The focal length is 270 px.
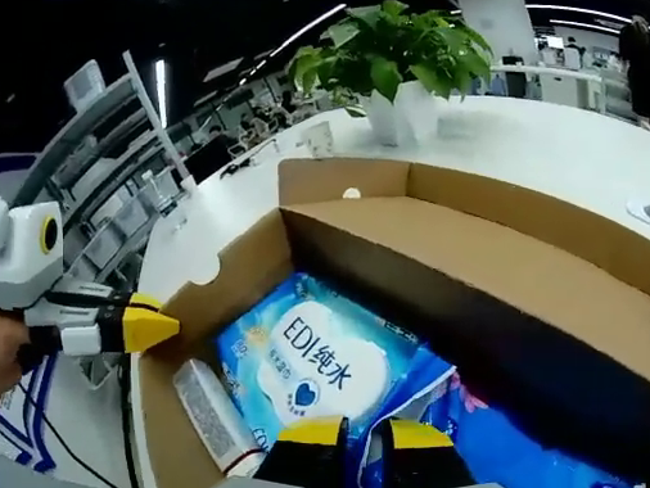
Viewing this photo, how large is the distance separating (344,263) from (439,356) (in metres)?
0.076

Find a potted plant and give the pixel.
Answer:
(396, 50)

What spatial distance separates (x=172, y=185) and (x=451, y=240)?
83.28 inches

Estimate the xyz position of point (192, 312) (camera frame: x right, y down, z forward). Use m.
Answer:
(-0.105, 0.049, 0.189)

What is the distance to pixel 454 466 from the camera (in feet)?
0.170

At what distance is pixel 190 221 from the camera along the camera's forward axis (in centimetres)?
73.9

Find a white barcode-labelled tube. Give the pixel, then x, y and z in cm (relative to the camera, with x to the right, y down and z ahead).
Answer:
[216, 416], at (-6.9, 9.8, 12.9)

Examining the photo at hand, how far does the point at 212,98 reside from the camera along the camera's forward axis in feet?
17.109

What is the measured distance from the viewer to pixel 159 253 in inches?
26.10

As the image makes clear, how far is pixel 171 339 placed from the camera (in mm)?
181

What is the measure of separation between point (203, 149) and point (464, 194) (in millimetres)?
2697

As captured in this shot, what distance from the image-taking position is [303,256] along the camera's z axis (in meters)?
0.214

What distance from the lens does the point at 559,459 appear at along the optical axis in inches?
1.97

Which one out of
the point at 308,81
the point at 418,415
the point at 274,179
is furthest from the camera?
the point at 274,179

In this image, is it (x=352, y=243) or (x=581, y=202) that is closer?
(x=352, y=243)

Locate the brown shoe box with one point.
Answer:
(518, 281)

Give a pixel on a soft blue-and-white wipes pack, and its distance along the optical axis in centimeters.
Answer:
(312,365), 15.2 centimeters

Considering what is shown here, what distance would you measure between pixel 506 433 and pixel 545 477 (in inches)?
1.13

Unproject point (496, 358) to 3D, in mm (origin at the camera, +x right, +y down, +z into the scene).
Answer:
(68, 44, 86)

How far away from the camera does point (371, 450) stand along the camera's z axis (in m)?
0.085

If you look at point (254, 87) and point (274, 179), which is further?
point (254, 87)
